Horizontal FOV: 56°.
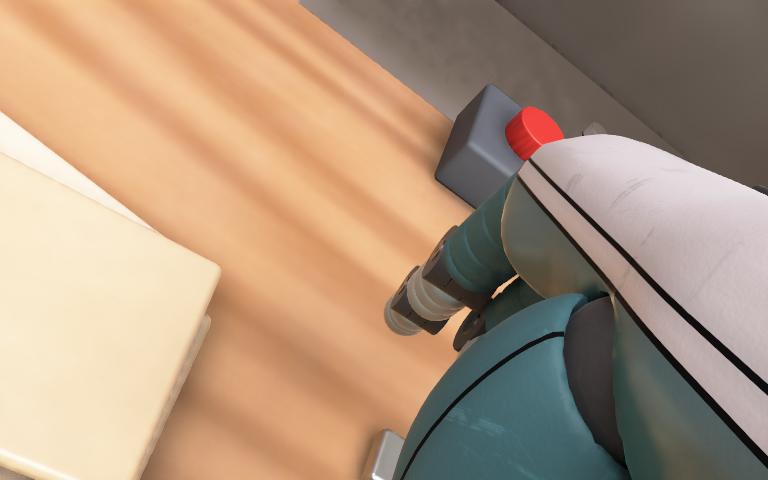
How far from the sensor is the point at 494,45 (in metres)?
1.219

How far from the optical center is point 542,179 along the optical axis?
0.124m

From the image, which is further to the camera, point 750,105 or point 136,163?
point 750,105

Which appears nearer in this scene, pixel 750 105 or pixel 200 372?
pixel 200 372

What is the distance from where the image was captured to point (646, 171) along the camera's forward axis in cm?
10.5

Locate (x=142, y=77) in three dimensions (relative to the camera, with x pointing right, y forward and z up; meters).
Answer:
(-0.095, 0.286, 0.064)

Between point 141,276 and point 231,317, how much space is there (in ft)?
0.148

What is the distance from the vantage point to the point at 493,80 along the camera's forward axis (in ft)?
3.778

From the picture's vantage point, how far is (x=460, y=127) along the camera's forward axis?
36.8cm

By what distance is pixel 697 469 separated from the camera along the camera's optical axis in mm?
65

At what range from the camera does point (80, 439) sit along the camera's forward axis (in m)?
0.178

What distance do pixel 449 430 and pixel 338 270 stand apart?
196 millimetres

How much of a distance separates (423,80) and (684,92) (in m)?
0.620

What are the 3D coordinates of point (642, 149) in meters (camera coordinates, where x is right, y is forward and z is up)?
(0.042, 0.118, 0.015)

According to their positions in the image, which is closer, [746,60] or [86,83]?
[86,83]

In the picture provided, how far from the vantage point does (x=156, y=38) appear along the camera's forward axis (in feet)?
0.991

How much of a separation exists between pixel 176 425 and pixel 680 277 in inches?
6.97

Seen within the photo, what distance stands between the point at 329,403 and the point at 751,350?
0.656 ft

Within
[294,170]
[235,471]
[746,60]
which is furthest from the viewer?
[746,60]

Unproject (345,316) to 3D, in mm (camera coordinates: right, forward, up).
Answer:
(-15, 278, -29)

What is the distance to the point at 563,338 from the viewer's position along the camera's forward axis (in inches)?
3.51

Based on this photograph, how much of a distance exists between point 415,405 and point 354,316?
4.1cm

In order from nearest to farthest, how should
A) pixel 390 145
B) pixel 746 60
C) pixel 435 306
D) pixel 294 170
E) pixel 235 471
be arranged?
pixel 435 306
pixel 235 471
pixel 294 170
pixel 390 145
pixel 746 60
